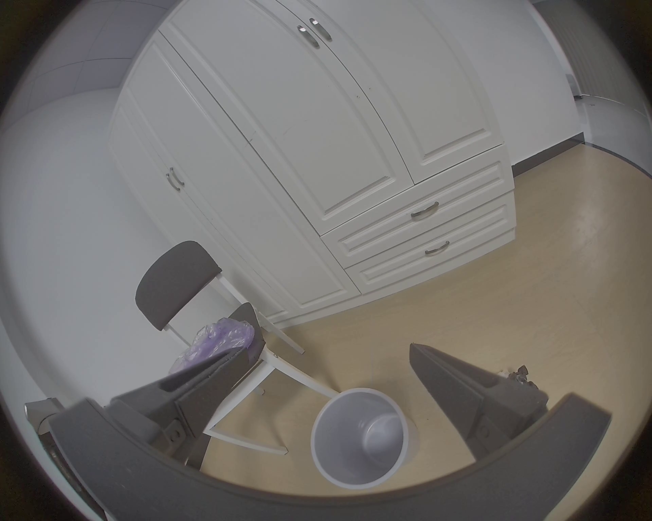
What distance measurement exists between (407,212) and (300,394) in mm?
881

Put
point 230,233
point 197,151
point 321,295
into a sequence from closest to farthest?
point 197,151
point 230,233
point 321,295

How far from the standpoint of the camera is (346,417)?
1.266 feet

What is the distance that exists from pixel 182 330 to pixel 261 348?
921mm

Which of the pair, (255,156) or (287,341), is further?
(287,341)

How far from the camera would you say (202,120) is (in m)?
0.46

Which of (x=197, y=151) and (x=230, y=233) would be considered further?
(x=230, y=233)

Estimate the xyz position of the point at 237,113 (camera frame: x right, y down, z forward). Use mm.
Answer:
(-304, -510, 453)

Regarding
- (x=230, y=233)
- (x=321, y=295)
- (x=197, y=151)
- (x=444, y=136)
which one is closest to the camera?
(x=444, y=136)

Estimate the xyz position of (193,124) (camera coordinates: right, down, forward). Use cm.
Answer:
(-51.4, -53.1, 47.2)

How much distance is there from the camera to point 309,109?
0.44m

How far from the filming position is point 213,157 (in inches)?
21.68

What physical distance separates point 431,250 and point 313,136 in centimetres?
61.7

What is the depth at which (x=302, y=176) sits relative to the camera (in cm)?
57.2

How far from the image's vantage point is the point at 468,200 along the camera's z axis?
1.683 ft

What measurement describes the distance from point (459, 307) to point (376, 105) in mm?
758

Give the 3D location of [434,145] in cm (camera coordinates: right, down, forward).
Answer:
(34.9, -37.3, 44.7)

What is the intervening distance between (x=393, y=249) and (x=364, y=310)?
36.5 centimetres

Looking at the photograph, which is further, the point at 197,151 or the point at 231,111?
the point at 197,151

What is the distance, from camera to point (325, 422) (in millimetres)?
347

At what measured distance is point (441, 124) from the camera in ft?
1.32

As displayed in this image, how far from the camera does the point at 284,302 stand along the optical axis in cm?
96.7

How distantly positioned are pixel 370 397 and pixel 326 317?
25.73 inches
